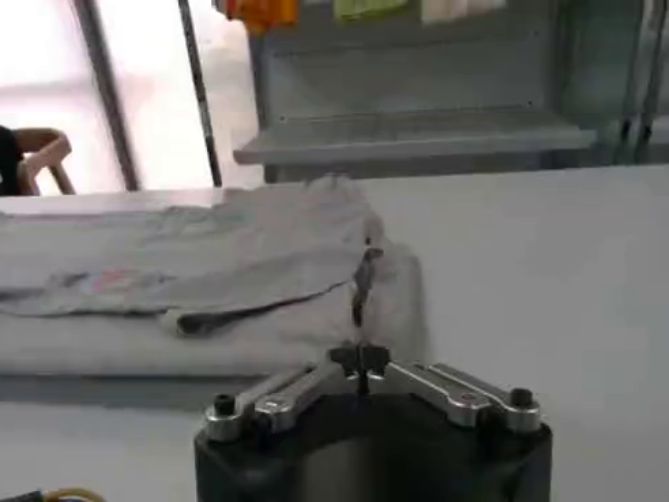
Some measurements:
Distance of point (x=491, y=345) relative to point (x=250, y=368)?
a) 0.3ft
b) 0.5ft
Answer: b
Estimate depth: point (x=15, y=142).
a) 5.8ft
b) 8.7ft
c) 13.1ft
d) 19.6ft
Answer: a
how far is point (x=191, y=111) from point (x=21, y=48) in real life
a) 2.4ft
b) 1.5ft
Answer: a
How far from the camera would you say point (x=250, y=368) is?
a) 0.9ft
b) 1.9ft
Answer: a
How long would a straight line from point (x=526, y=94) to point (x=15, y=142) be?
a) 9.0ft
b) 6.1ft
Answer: b
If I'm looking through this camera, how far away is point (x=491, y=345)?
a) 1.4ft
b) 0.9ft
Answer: b
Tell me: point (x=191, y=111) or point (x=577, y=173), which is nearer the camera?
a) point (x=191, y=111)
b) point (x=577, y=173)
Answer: b
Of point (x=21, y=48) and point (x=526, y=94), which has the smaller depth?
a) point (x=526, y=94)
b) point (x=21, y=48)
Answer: a
